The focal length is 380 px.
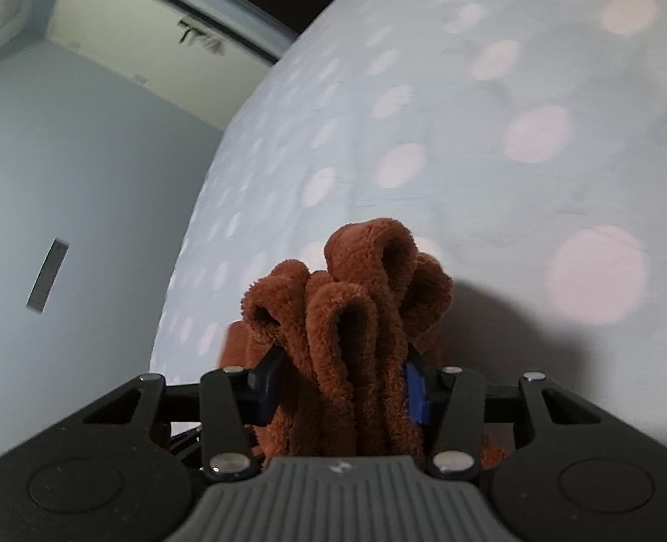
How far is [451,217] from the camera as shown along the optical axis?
334mm

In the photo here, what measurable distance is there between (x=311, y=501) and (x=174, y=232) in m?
2.37

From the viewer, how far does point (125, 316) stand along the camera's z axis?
181.7cm

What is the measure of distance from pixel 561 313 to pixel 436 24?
0.52 m

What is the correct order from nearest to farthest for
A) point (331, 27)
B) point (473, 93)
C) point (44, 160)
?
point (473, 93) → point (331, 27) → point (44, 160)

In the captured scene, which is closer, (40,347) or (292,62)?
(292,62)

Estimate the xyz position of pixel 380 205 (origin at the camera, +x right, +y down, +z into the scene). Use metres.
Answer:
(0.054, -0.075, 0.430)

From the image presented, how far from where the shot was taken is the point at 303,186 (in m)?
0.63

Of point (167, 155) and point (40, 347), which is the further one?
point (167, 155)

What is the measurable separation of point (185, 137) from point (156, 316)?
52.84 inches

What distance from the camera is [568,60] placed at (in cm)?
27.3

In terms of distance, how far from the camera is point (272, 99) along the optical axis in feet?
3.80

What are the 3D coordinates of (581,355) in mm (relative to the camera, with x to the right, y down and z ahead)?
(152, 53, 195)

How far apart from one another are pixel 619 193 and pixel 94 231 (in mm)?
2267

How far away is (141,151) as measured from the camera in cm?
221.6

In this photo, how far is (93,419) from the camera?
0.219 ft

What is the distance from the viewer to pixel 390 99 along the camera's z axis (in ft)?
1.69

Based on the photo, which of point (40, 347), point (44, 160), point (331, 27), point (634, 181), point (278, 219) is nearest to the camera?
point (634, 181)

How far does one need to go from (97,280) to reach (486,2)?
2.07 metres

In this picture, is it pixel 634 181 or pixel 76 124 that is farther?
pixel 76 124

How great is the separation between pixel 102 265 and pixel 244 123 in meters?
1.16

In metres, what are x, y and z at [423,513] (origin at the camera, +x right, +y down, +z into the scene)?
(0.013, 0.036, 0.047)

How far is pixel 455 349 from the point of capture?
27.5 centimetres
